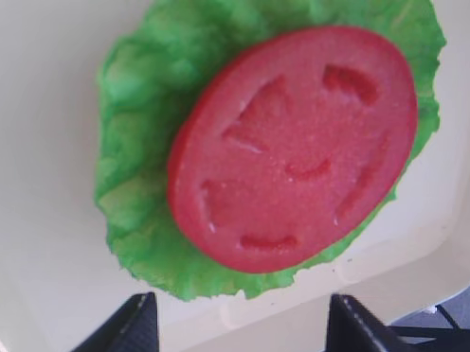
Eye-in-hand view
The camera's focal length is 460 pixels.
For the fingers to line up with the red tomato slice at column 298, row 137, the hand should shift 1.6 centimeters right.
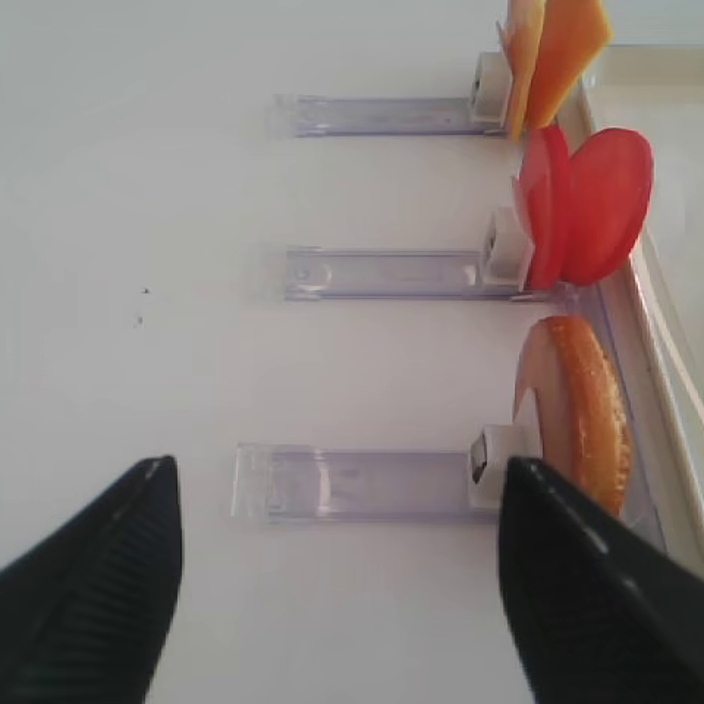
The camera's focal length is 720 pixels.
For the fingers to line up with the red tomato slice at column 612, row 167, the hand should shift 13.5 centimeters right.
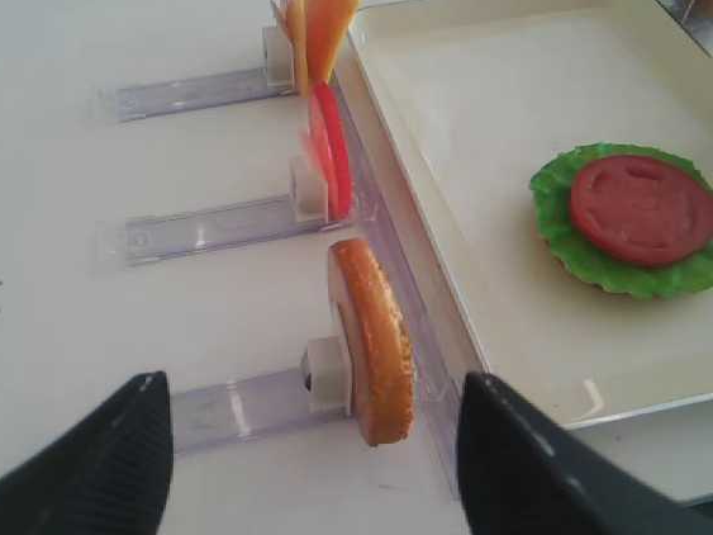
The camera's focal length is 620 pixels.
For the fingers to line up with the red tomato slice at column 326, row 119, the hand should shift 1.1 centimeters right.
